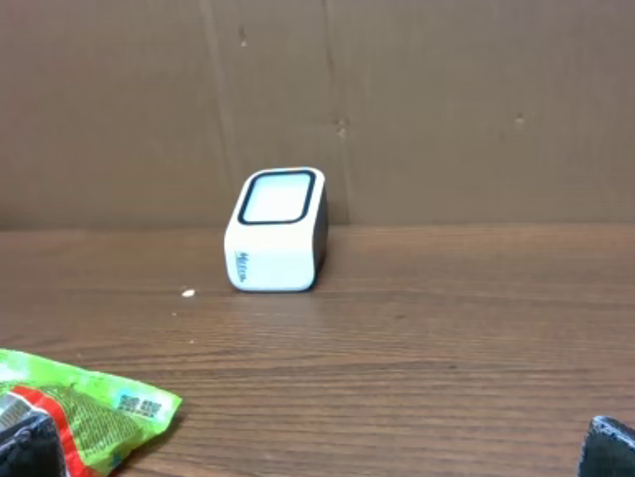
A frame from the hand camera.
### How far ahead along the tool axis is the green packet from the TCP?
20.8 cm

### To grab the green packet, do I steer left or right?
left

